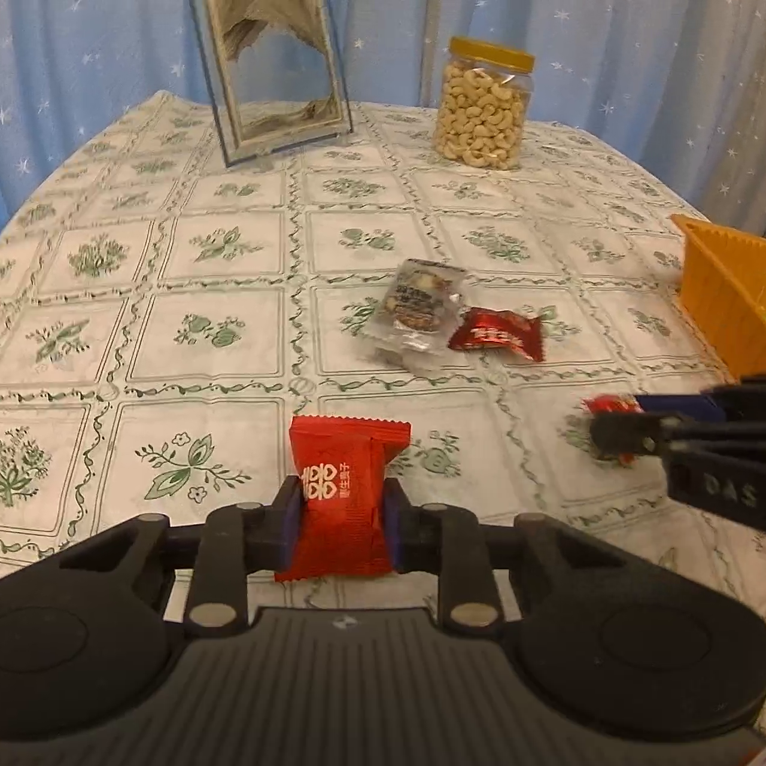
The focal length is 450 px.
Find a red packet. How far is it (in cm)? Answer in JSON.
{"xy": [342, 497], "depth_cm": 14.0}
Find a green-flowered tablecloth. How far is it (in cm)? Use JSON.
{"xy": [211, 257], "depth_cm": 28.8}
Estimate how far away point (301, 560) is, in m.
0.139
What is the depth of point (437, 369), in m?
0.231
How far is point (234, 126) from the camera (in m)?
0.353
